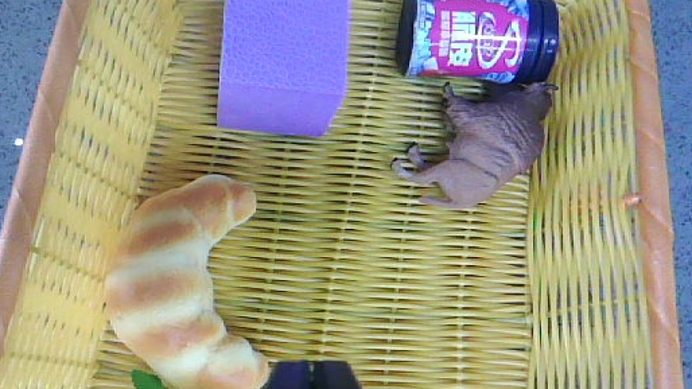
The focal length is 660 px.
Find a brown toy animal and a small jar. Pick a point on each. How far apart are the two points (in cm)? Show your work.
Brown toy animal: at (496, 146), depth ≈ 34.6 cm
Small jar: at (486, 35), depth ≈ 35.0 cm
Offset in the image plane ≈ 5.8 cm
Depth offset = 35.0 − 34.6 = 0.4 cm
Distance = √(offset in the image plane² + depth offset²) = √(5.8² + 0.4²) = 5.8 cm
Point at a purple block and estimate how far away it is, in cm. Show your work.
Pixel: (283, 69)
Edge pixels: (223, 48), (346, 57)
Size in the image = √((346 − 223)² + (57 − 48)²) = 123 px
True size ≈ 5.9 cm
Distance = focal length × true size / size in the image = 660 × 5.9 / 123 = 31.7 cm
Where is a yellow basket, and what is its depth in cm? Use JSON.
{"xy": [505, 330], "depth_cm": 34.8}
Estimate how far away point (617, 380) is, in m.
0.30
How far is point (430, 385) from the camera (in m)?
0.34
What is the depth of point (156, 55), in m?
0.36
